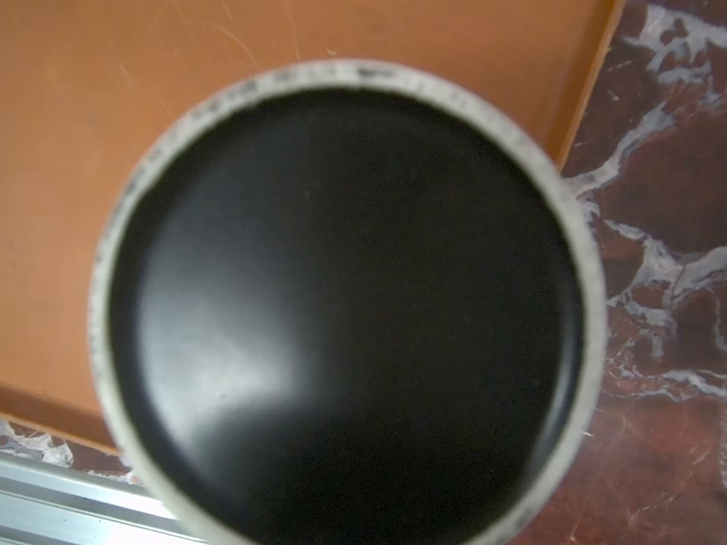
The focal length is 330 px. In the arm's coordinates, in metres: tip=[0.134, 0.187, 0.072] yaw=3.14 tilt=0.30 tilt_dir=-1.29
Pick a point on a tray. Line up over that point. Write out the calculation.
Tray: at (46, 90)
Spot straight below the gripper: (368, 381)
Error right in the image: about -0.135 m
Error up in the image: about 0.123 m
Image right, in the arm's axes = (cos(yaw), sin(yaw)) = (cos(3.14), sin(3.14)) = (-1.000, 0.002)
Image up, in the arm's axes = (-sin(yaw), cos(yaw)) = (-0.002, -1.000)
Move = error right * image right + error up * image up = -0.135 * (-1.000, 0.002) + 0.123 * (-0.002, -1.000) = (0.135, -0.123) m
Target = tip + move = (0.134, 0.187) + (0.135, -0.123) = (0.269, 0.064) m
Distance to move = sqrt(0.135^2 + (-0.123)^2) = 0.183 m
Lined up to begin with (within 0.02 m)? 0.183 >= 0.02, so no
